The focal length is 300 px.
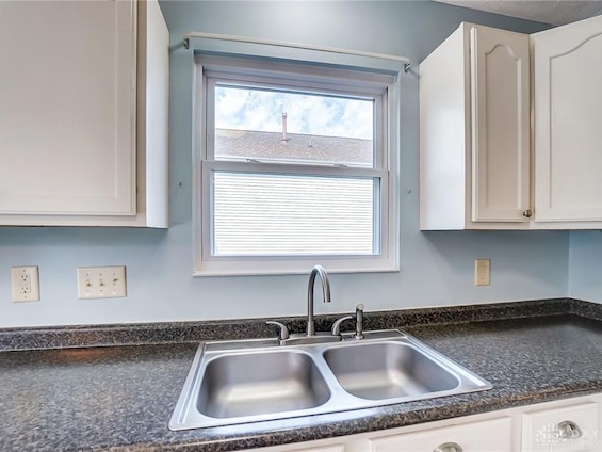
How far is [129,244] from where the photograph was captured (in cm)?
120

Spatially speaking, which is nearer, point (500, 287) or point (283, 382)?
point (283, 382)

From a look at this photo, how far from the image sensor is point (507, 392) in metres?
0.78

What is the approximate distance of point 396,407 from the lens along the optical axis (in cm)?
74

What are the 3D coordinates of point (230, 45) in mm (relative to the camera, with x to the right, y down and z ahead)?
(-289, -748, 1271)

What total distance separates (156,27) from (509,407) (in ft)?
5.15

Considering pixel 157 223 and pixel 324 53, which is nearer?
pixel 157 223

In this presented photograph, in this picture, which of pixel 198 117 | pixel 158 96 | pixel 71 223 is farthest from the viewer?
pixel 198 117

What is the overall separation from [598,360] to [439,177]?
815 mm

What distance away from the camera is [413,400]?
29.9 inches

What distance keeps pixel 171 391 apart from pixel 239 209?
73 cm

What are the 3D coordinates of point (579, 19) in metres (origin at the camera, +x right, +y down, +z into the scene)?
(1.46, -1.08, 1.54)

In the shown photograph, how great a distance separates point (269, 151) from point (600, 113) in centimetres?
130

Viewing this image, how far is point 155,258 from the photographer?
4.00 ft

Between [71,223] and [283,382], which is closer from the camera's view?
[71,223]

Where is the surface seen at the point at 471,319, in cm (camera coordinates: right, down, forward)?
(82, 45, 142)

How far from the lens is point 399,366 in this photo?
3.87 feet

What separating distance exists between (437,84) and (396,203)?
1.76 ft

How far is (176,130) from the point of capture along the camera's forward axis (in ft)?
4.08

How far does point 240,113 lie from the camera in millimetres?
1363

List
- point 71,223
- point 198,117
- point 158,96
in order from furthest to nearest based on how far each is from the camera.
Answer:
point 198,117, point 158,96, point 71,223

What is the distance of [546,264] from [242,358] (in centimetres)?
158

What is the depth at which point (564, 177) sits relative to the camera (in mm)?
1168
